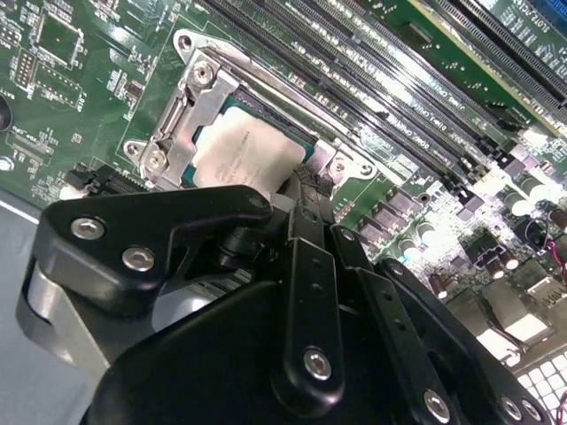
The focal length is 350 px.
### Estimate the true distance between the spot at pixel x=392, y=123 and the spot at pixel x=287, y=37. Reply in plain English.
distance from the spot at pixel x=392, y=123 to the spot at pixel x=287, y=37 is roughly 2.2 in

### Please tell me whether the spot at pixel x=244, y=66 or the spot at pixel x=324, y=316 is farther from the camera. Reply in plain English.
Ranking the spot at pixel x=244, y=66 and the spot at pixel x=324, y=316 by depth, the farther comes out as the spot at pixel x=244, y=66.

### Please tell me whether the spot at pixel x=444, y=317 or the spot at pixel x=287, y=37 is farther from the camera. Reply in plain English.
In terms of distance to the camera, between the spot at pixel x=444, y=317 and the spot at pixel x=287, y=37 the larger belongs to the spot at pixel x=287, y=37.

### What's the z-distance of the spot at pixel x=563, y=77 from the camera? Reply in plain English.
The spot at pixel x=563, y=77 is at a depth of 5.3 in.

